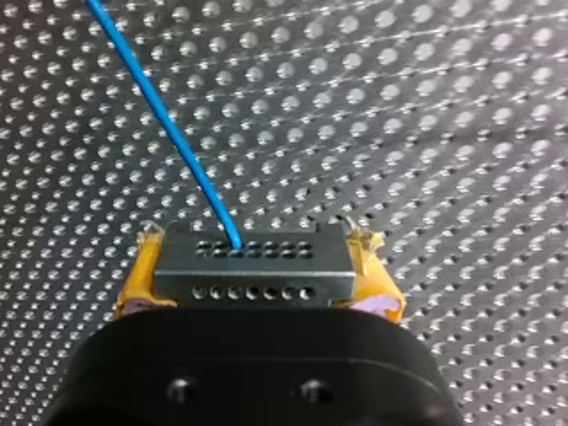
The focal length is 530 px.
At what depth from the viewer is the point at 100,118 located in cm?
36.1

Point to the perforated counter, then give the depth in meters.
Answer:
(455, 134), 0.316 meters

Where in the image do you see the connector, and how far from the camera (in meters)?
(251, 277), 0.120 meters

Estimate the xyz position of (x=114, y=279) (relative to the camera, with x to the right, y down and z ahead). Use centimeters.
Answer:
(-13.6, 5.3, 41.8)

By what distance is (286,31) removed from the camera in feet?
1.026

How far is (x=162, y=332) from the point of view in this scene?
8.4cm

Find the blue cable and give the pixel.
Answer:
(160,110)

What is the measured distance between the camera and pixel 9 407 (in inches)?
20.47

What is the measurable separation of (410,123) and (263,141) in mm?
91

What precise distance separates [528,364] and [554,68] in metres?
0.194

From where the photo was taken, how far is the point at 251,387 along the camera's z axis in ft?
0.243

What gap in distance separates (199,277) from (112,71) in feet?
0.876

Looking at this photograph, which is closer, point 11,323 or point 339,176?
point 339,176

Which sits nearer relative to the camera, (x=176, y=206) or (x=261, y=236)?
(x=261, y=236)

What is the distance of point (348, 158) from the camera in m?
0.336

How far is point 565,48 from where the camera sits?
0.287 meters

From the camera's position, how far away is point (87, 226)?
0.403m

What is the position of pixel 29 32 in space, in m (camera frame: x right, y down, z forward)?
(-0.170, -0.120, 0.348)

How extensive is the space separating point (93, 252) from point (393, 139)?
0.247m
